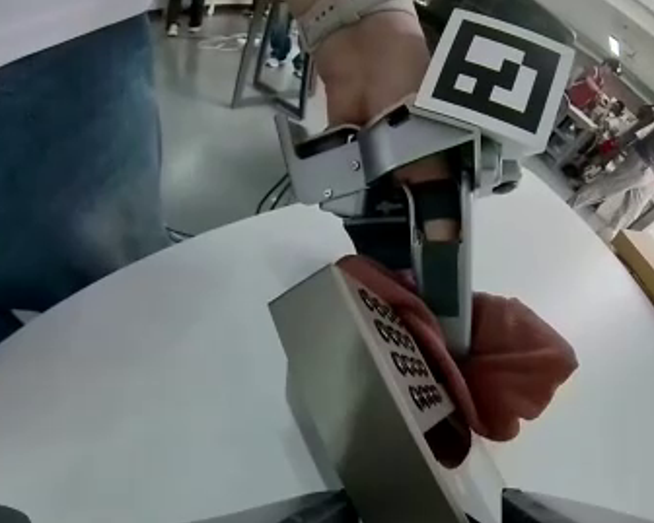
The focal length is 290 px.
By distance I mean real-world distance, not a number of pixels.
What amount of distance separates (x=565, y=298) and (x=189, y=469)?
1.491 feet

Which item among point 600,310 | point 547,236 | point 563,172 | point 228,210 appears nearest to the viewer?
point 600,310

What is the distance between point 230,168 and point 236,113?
0.584 metres

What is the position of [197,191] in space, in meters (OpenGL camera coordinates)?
(-0.582, 0.325, -1.394)

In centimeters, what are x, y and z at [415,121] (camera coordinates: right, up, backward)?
(3.8, 6.7, -13.6)

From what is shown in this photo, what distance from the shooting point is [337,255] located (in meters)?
0.270

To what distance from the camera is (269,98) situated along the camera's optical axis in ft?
6.637

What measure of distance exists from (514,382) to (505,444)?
0.094 meters

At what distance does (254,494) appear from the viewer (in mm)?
139

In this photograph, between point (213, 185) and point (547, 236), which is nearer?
point (547, 236)

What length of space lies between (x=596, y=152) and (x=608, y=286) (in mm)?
3728

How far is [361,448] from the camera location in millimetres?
86

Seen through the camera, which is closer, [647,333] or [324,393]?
[324,393]

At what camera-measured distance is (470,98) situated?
0.411 feet

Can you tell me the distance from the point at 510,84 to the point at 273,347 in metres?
0.205

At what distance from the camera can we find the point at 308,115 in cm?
198.7

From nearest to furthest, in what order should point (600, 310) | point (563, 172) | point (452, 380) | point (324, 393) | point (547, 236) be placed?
point (324, 393), point (452, 380), point (600, 310), point (547, 236), point (563, 172)

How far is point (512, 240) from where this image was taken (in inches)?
14.62

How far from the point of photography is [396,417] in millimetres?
84

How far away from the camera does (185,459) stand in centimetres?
14.6

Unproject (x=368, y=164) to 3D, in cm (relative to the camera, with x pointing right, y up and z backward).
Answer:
(2.0, 5.0, -15.4)

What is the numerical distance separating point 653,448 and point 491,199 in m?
0.455
